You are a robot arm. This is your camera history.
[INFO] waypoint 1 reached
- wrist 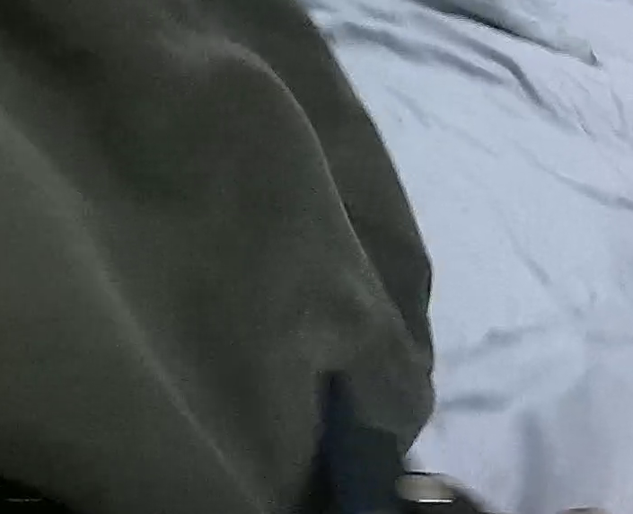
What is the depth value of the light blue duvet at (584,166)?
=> Approximately 0.345 metres.
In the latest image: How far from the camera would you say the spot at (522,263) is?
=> Approximately 0.287 metres.
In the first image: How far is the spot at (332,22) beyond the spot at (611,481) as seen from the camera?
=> Approximately 0.126 metres.
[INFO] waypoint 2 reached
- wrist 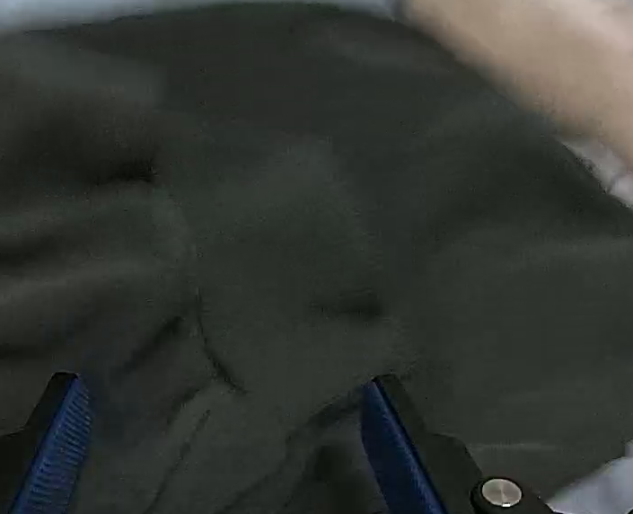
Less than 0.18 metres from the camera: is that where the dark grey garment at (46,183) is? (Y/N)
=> Y.
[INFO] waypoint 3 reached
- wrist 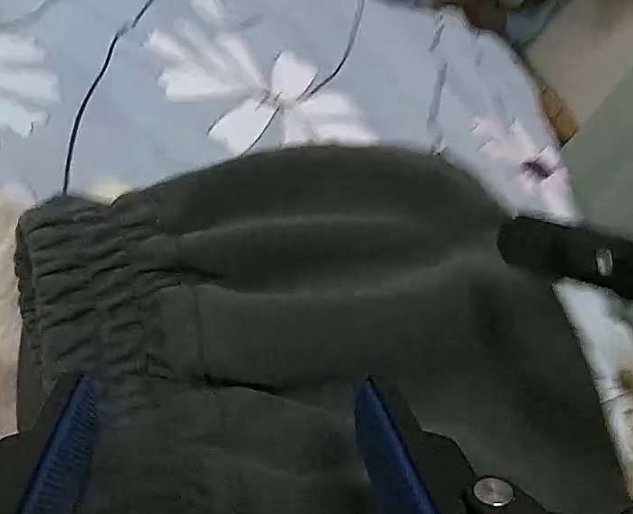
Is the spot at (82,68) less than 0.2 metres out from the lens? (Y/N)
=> N.
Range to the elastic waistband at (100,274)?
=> Approximately 0.143 metres.
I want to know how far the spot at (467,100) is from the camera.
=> Approximately 0.514 metres.
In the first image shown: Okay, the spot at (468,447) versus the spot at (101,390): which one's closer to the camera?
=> The spot at (101,390).
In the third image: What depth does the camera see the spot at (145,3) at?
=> Approximately 0.393 metres.
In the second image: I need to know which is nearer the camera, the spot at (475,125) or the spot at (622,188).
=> The spot at (475,125).
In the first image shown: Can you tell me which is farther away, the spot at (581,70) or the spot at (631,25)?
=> The spot at (631,25).
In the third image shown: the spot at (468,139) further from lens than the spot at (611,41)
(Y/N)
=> N.
